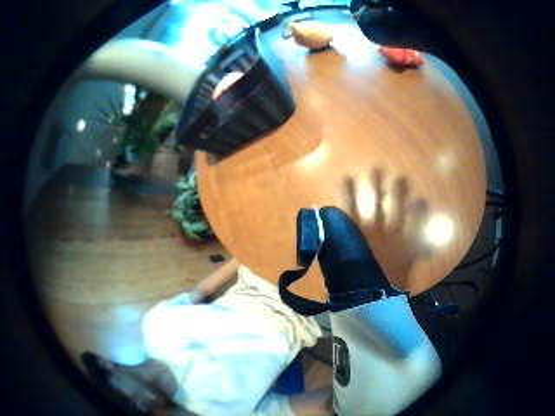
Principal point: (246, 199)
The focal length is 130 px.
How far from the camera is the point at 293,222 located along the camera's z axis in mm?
221
